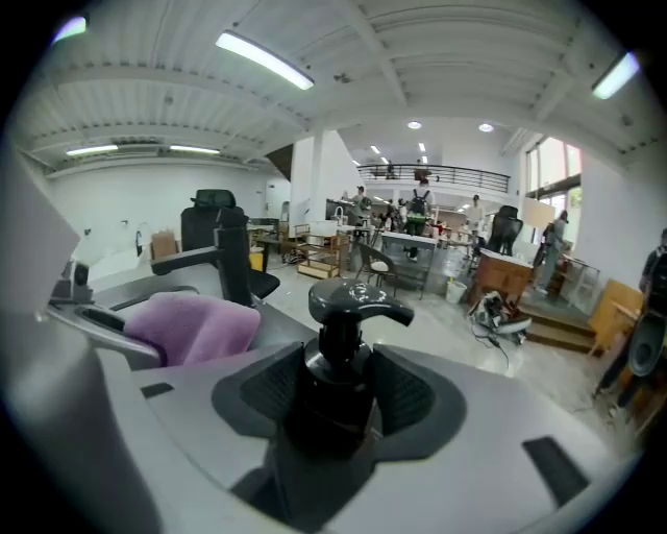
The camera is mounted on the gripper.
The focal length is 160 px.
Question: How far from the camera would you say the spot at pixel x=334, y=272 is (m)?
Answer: 2.39m.

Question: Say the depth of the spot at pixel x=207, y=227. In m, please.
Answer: 1.01m.

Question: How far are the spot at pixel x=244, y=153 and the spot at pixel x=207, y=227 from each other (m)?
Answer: 4.46m.

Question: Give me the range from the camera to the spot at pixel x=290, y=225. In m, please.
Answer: 3.60m.

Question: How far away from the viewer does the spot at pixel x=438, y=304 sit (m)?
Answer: 1.83m.

